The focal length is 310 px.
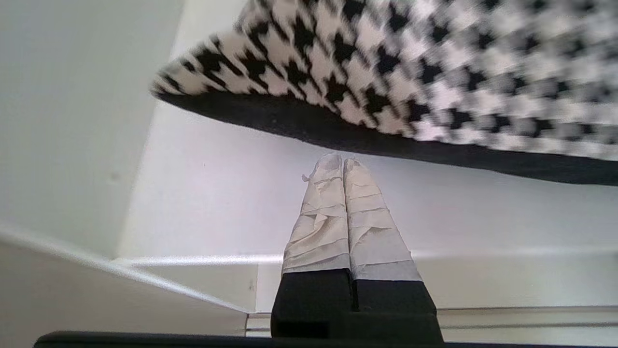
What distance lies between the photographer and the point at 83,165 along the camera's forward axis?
17.5 centimetres

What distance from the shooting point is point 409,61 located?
0.146 m

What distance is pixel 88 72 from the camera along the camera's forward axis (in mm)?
177

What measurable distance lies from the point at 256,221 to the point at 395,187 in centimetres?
10.3

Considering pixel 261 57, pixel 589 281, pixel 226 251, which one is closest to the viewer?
pixel 261 57

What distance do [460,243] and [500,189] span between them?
0.166 ft

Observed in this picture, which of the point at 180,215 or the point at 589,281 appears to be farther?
the point at 589,281

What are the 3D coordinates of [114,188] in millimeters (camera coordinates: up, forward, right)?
(-6, 199, -121)

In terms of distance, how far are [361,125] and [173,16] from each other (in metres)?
0.212

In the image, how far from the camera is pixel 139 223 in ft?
0.709

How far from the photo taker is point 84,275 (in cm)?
19.9

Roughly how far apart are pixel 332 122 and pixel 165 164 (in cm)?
14.0

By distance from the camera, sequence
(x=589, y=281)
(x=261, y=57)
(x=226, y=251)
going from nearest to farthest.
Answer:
(x=261, y=57) → (x=226, y=251) → (x=589, y=281)

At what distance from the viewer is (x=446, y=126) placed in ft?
0.510

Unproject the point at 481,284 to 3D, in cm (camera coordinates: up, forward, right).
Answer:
(-20.5, 61.1, 34.1)

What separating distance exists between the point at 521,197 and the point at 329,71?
6.84 inches

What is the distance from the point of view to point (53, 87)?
0.154 meters

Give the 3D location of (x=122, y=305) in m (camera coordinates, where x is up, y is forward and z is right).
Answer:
(-0.097, 0.242, -0.141)

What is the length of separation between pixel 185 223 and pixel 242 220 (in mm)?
39

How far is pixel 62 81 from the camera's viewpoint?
160 mm

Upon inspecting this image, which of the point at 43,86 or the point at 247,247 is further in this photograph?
the point at 247,247

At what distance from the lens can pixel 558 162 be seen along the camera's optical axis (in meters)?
0.172

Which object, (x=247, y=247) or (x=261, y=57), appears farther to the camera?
(x=247, y=247)
